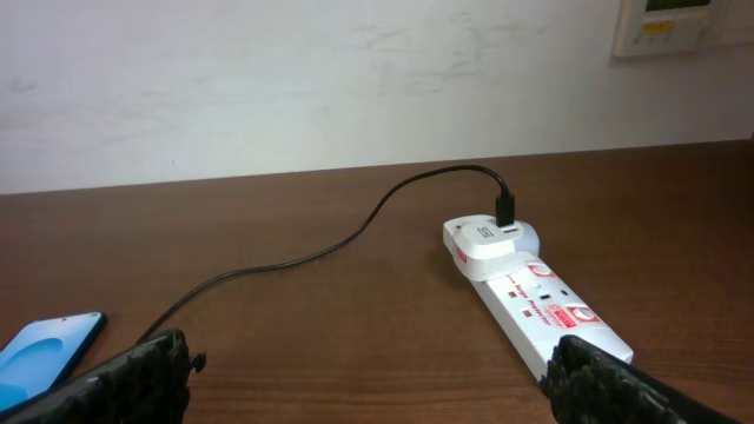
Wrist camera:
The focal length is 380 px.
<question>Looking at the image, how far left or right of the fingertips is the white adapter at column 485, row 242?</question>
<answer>Looks like 0.092 m to the right.</answer>
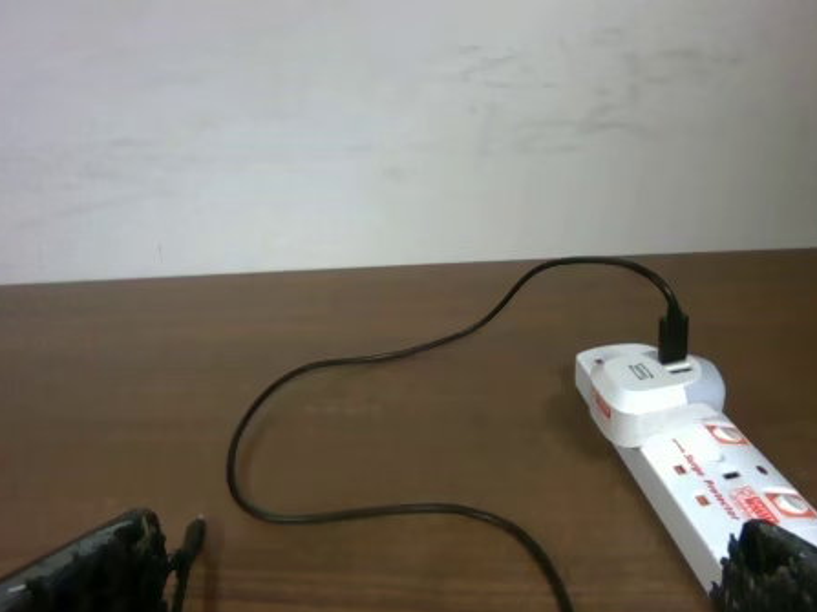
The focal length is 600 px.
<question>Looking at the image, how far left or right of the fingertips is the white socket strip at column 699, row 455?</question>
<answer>Looks like 0.127 m to the right.</answer>
